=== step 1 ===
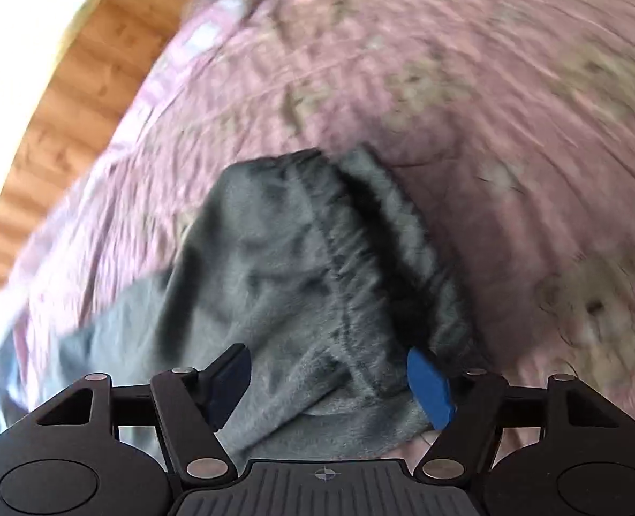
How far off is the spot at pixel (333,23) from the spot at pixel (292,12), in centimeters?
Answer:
Estimated: 10.4 centimetres.
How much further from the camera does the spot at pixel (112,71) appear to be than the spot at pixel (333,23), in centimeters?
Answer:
The spot at pixel (112,71) sits 19.3 centimetres further back.
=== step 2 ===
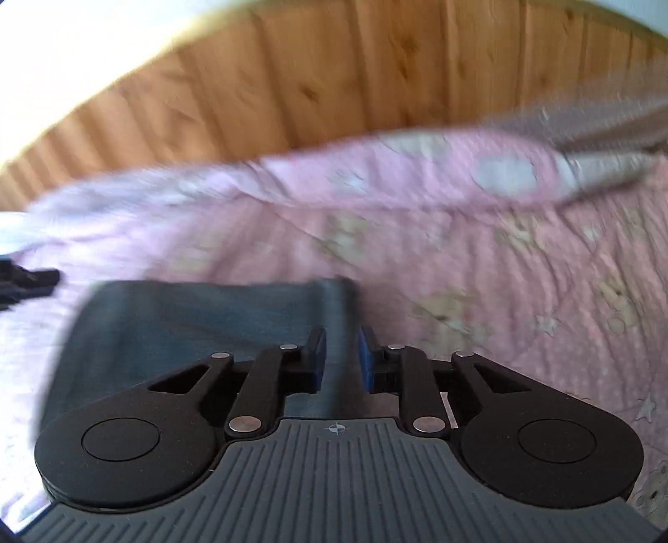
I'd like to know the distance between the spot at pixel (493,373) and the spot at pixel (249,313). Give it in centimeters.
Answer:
It comes to 20.5 centimetres.
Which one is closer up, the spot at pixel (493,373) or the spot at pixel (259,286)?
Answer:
The nearer one is the spot at pixel (493,373).
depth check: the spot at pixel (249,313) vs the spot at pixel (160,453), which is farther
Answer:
the spot at pixel (249,313)
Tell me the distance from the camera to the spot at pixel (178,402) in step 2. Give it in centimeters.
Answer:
The spot at pixel (178,402) in step 2 sits about 6.2 centimetres away.
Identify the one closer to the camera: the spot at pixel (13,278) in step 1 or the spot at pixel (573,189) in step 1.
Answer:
The spot at pixel (573,189) in step 1, I think.
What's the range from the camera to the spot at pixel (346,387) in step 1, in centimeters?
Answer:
16.3 centimetres.
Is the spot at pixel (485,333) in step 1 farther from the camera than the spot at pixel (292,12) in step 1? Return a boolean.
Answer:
false
